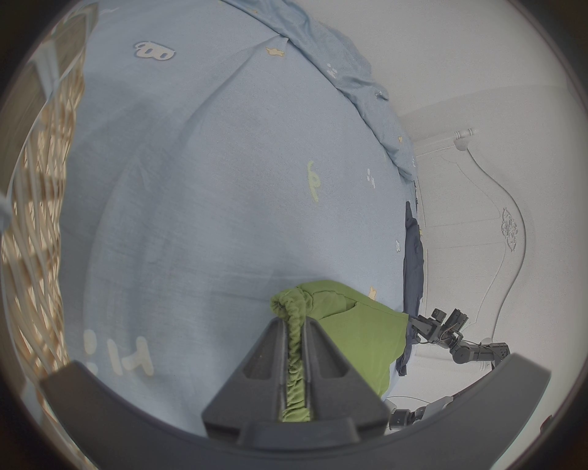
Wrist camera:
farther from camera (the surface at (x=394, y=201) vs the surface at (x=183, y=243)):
the surface at (x=394, y=201)
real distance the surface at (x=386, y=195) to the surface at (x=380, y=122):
0.25 m
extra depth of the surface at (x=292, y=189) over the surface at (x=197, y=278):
0.06 m
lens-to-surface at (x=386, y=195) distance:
0.38 m
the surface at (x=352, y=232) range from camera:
0.23 m
